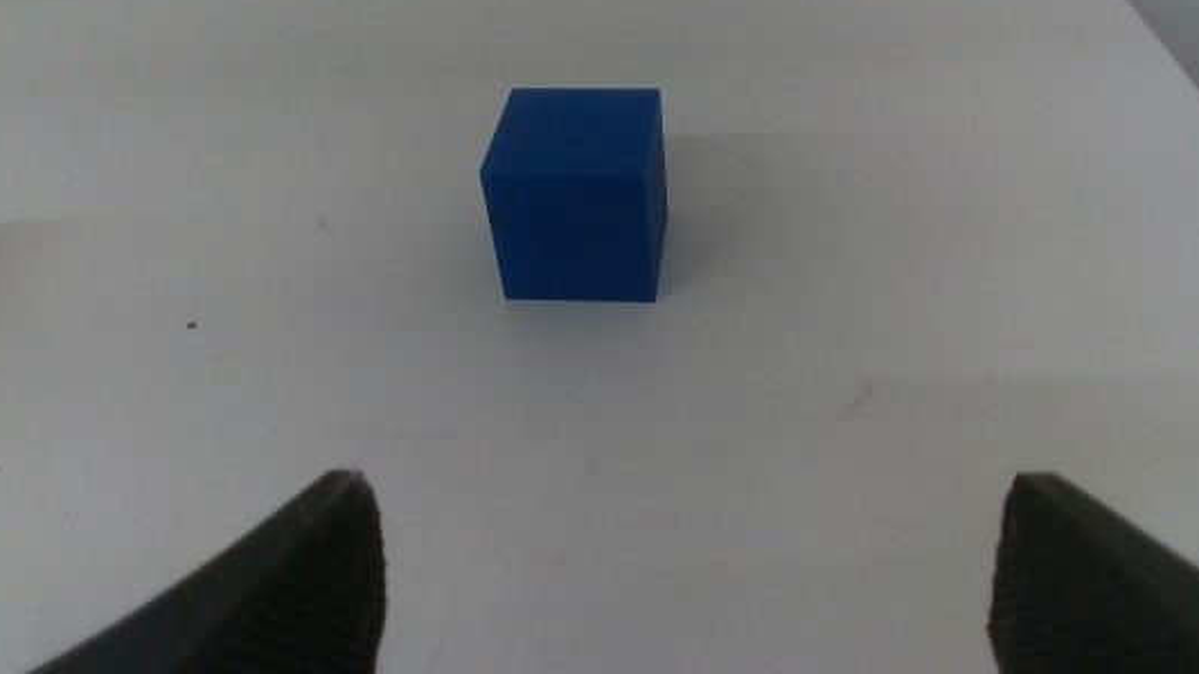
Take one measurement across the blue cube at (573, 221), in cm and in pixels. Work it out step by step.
Physical size ≈ 7.0 cm
Edge pixels: (573, 89), (573, 298)
Size in pixels = 298 − 89 = 209 px
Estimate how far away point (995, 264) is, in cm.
33.6
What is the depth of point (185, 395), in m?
0.313
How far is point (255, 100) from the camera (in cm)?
45.9
